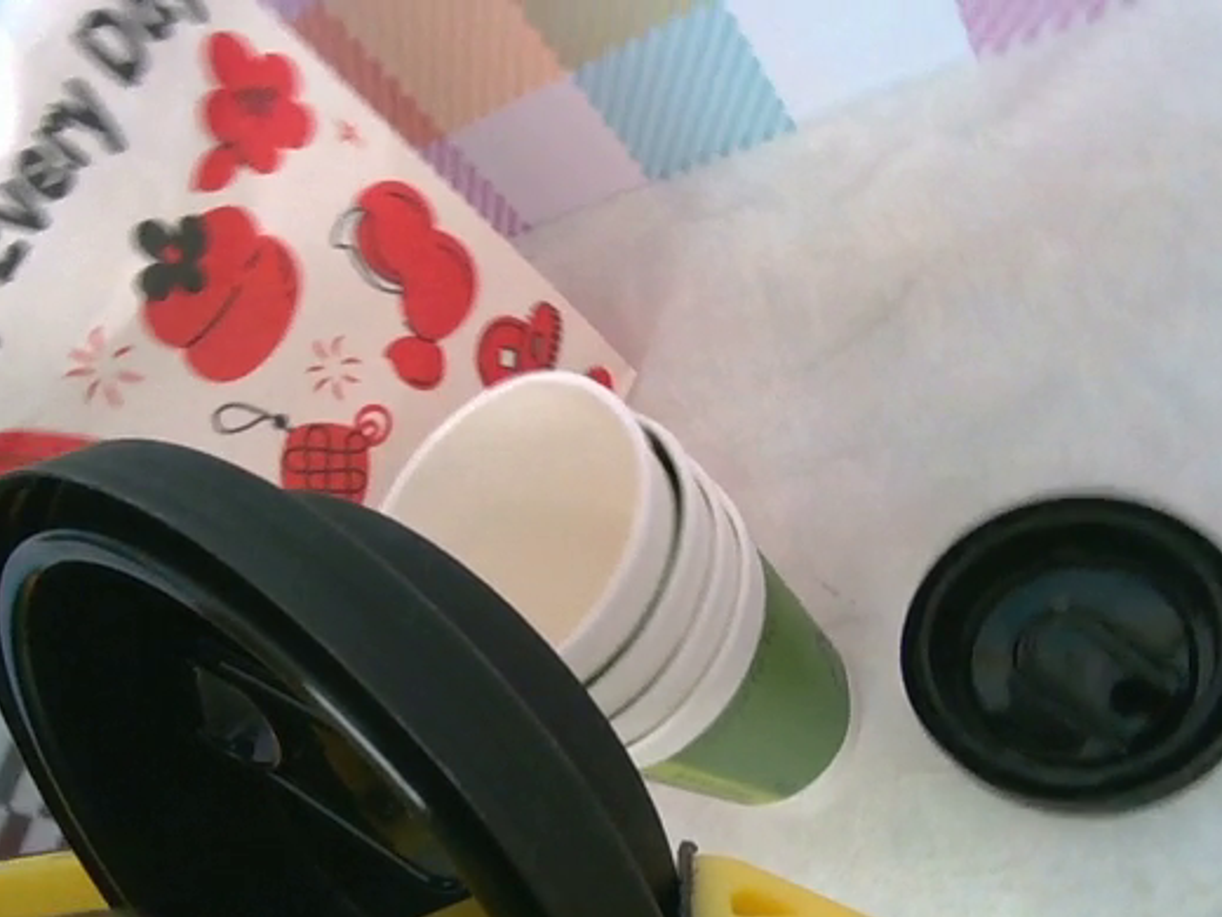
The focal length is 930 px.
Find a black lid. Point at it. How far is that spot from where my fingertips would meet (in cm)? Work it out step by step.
Where the fingertips would meet: pixel (628, 915), depth ≈ 9.3 cm
Black lid: pixel (1082, 647), depth ≈ 26.3 cm
Ahead = object depth - fingertip depth = 26.3 - 9.3 = 17.0 cm
Right of the fingertips ≈ 13.3 cm
Down from the fingertips ≈ -1.2 cm
Distance = sqrt(ahead^2 + right^2 + down^2) = sqrt(17.0^2 + 13.3^2 + (-1.2)^2) = 21.6 cm
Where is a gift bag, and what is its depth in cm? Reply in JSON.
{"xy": [168, 236], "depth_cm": 29.1}
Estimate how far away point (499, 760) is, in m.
0.057
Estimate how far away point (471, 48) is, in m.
0.454
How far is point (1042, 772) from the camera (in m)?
0.248
